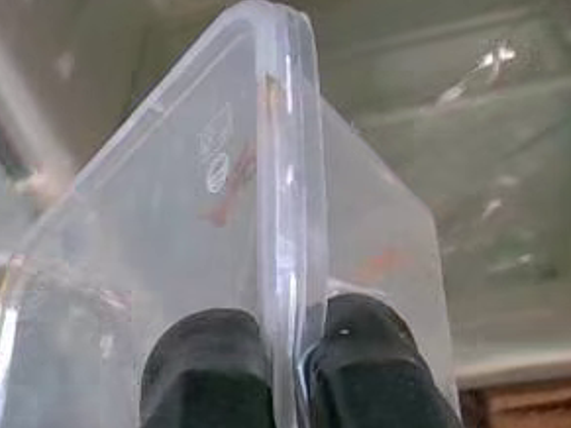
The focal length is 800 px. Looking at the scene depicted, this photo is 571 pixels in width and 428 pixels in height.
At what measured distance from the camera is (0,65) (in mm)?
520

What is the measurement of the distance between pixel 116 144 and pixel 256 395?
0.108 metres

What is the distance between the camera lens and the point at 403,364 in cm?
7.5

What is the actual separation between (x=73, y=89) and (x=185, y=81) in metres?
0.495

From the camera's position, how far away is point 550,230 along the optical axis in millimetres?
680

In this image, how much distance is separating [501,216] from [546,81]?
0.125 metres

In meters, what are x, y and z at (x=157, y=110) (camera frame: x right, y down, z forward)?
(-0.025, -0.020, 0.156)

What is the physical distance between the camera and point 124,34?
2.478 feet

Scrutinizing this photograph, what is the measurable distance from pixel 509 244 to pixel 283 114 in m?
0.624

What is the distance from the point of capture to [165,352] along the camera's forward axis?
82mm

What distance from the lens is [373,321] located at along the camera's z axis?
8.9cm

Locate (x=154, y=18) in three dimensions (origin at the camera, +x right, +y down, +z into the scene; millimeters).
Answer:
(-135, -196, 815)

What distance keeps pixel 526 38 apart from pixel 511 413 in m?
0.319

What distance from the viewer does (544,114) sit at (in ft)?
2.024

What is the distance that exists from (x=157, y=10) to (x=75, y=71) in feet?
0.702

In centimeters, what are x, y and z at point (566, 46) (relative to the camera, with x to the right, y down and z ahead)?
(20.7, -12.3, 61.7)

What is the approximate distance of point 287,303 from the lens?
0.092 metres

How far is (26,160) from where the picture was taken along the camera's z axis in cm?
53.6
